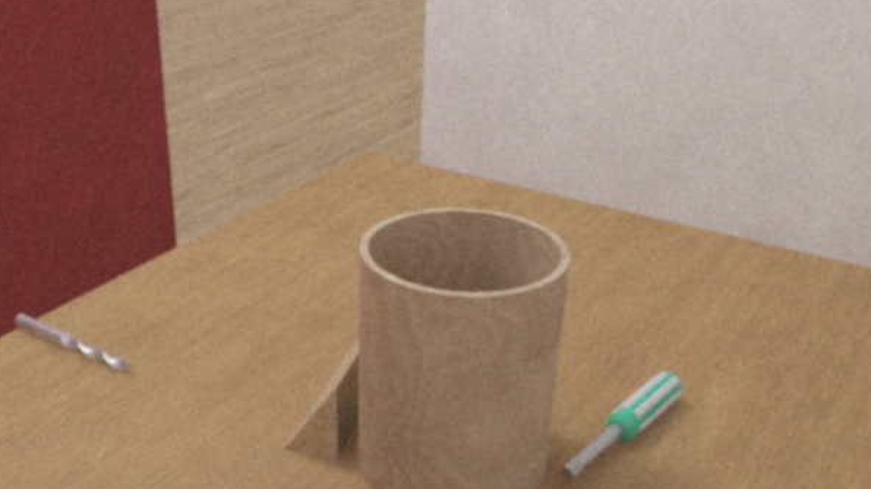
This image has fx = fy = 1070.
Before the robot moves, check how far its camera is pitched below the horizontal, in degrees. 24
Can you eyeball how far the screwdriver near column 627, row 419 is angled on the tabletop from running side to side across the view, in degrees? 53
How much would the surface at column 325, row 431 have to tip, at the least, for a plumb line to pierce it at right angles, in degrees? 90
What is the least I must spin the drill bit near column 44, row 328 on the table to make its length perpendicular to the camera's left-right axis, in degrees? 59
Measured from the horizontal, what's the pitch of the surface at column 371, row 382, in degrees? 90
